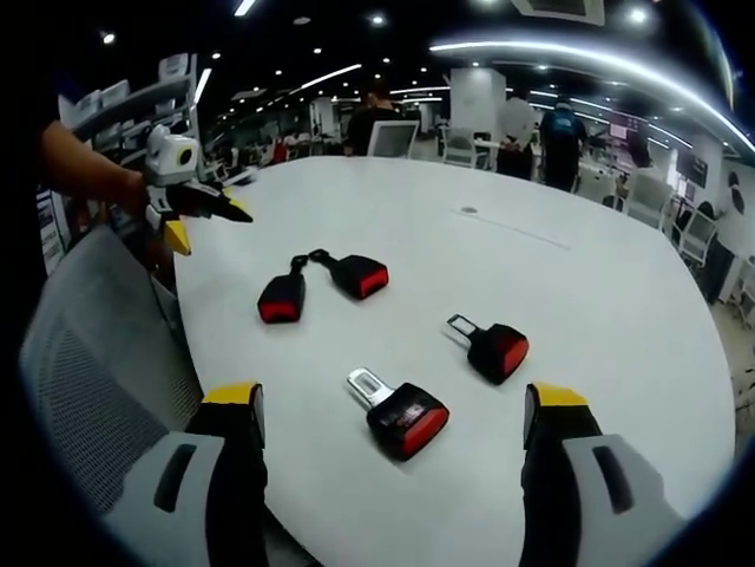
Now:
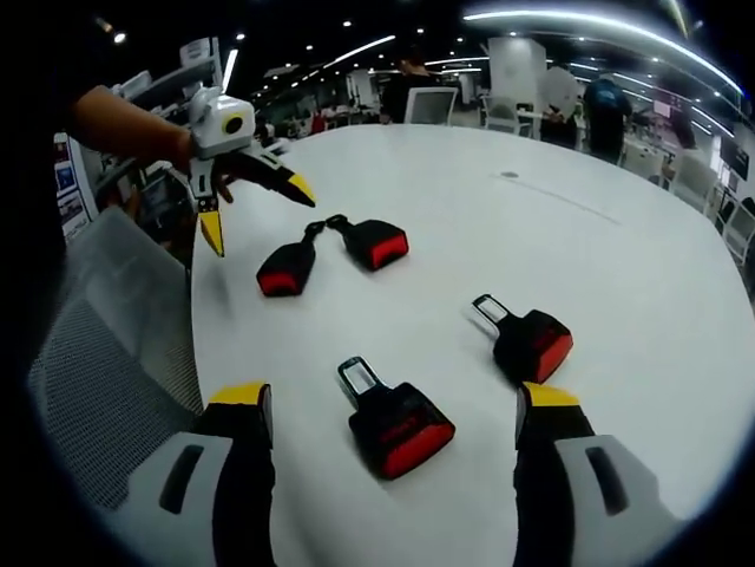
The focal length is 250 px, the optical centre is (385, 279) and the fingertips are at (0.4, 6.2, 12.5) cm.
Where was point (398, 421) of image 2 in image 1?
[406, 411]
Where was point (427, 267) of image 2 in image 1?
[406, 295]
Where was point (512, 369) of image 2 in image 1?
[484, 368]
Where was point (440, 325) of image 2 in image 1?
[424, 341]
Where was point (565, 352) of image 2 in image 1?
[524, 353]
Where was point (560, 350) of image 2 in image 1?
[520, 351]
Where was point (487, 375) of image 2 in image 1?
[465, 374]
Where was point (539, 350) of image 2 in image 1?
[503, 352]
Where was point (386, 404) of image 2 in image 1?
[392, 401]
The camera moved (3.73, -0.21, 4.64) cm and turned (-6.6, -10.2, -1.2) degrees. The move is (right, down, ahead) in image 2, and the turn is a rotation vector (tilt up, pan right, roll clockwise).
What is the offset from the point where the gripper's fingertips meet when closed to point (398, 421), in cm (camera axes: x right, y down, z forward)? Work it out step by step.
In image 1: (406, 411)
Lens distortion: large, but it has little effect on this depth
With the camera's turn undone = (406, 411) rotated by (6.6, 10.2, 1.2) degrees = (447, 380)
Disparity in x = 447 - 398 = 49 px
Pixels from centre = 447 - 385 = 62 px
Depth = (focal length · move right - pixels from centre · move ahead) / disparity = (250 · 3.73 - 62 · 4.64) / 49 = (932.5 - 287.68) / 49 = 644.82 / 49 = 13.2 cm
Right of the camera ≈ 0.8 cm
Down from the camera ≈ 8.5 cm
From the fingertips = (right, down, depth) - fingertips = (0.8, 8.5, 13.2) - (0.4, 6.2, 12.5) = (0.4, 2.3, 0.7) cm
If I closed now, would that point be between the fingertips? no
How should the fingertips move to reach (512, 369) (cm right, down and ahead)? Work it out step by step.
In image 1: (484, 368)
Lens distortion: large, but it has little effect on this depth
With the camera's turn undone = (484, 368) rotated by (6.6, 10.2, 1.2) degrees = (533, 346)
Disparity in y = 346 - 369 = -23 px
Pixels from centre = 346 - 279 = 67 px
Depth = (focal length · move down - pixels from centre · move ahead) / disparity = (250 · (-0.21) - 67 · 4.64) / (-23) = (-52.5 - 310.88) / (-23) = -363.38 / (-23) = 15.8 cm
Right of the camera ≈ 9.3 cm
Down from the camera ≈ 6.6 cm
From the fingertips = (right, down, depth) - fingertips = (9.3, 6.6, 15.8) - (0.4, 6.2, 12.5) = (8.9, 0.4, 3.3) cm
If I closed now, would that point be between the fingertips? no
